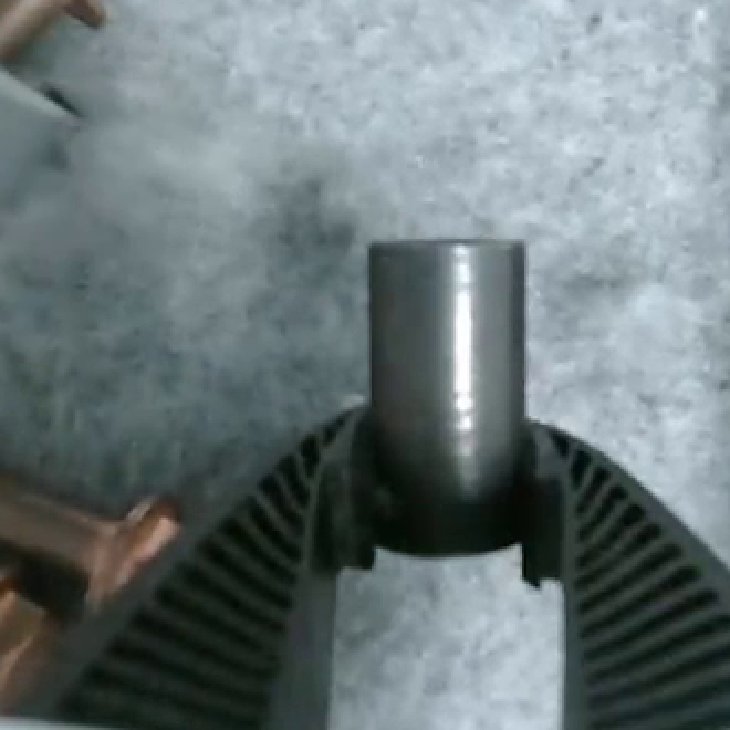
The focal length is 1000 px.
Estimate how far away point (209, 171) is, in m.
0.164
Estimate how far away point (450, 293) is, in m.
0.115
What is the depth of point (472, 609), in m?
0.145
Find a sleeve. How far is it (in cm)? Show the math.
Pixel: (445, 377)
Endpoints: (446, 240), (446, 556)
Size in the image = 556 - 240 = 316 px
Real size: about 3.7 cm
Depth = focal length * real size / size in the image = 1000 * 3.7 / 316 = 11.7 cm
